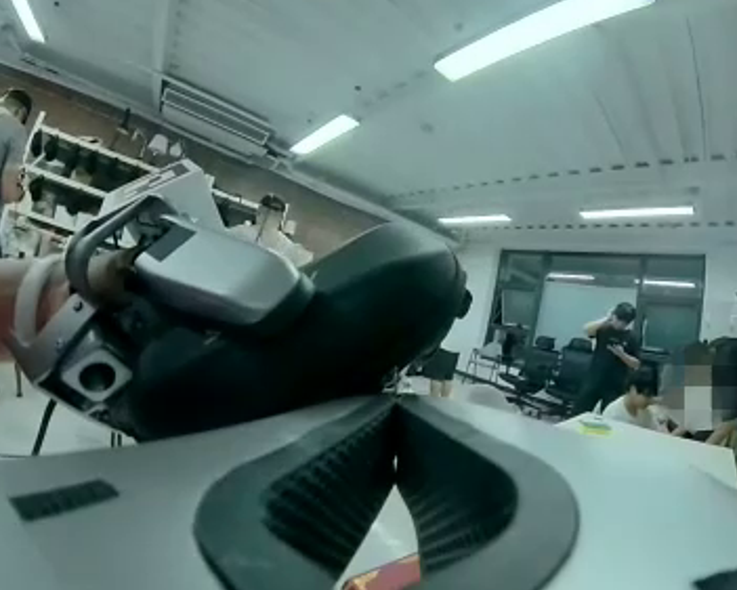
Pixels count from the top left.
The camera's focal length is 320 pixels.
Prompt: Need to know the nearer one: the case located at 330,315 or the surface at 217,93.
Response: the case located at 330,315

